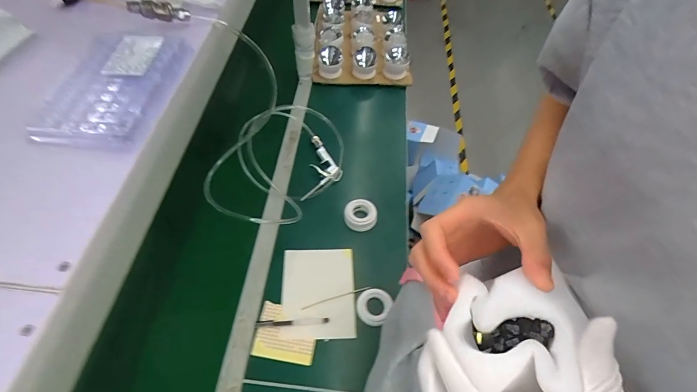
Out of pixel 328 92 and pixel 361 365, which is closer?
pixel 361 365

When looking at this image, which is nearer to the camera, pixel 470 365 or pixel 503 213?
pixel 470 365

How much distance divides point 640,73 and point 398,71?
931 mm

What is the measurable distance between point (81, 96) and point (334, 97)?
2.703 ft

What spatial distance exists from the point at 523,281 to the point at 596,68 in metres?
0.17

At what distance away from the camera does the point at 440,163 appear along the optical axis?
1129 mm

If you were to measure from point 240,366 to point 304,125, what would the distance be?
2.098 feet

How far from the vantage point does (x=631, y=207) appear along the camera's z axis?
9.01 inches

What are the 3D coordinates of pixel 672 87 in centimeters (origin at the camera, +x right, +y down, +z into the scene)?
(18.3, -6.1, 20.2)

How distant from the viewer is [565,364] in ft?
0.73

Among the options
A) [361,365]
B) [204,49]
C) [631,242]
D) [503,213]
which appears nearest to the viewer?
[631,242]

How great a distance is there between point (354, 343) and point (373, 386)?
0.19 metres

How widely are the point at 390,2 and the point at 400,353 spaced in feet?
4.30

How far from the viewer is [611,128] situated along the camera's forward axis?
24.5cm

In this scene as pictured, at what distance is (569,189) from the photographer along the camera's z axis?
0.29 m

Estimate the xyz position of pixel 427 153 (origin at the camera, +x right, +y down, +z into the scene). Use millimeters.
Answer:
(248, -135, 1103)

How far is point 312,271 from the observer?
2.468ft

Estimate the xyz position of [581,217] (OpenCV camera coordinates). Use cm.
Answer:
(17.9, 1.6, 27.4)

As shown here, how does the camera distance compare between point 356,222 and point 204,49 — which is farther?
point 356,222

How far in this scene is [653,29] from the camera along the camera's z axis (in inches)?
8.62

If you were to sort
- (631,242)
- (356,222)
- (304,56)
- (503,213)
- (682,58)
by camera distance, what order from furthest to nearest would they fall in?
(304,56)
(356,222)
(503,213)
(631,242)
(682,58)

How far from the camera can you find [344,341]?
2.202ft

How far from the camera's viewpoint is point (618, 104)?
9.45 inches
